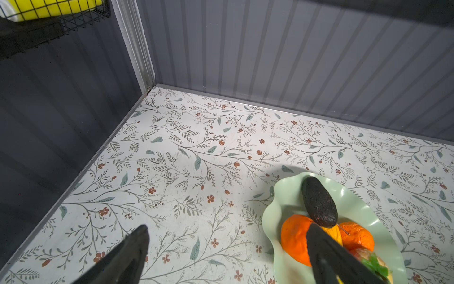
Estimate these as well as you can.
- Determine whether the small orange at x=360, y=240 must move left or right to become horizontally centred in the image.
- Left
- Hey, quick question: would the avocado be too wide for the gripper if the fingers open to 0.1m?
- No
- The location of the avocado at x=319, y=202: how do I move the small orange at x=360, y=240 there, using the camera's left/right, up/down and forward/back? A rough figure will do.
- Left by 0.07m, up by 0.06m and forward by 0.00m
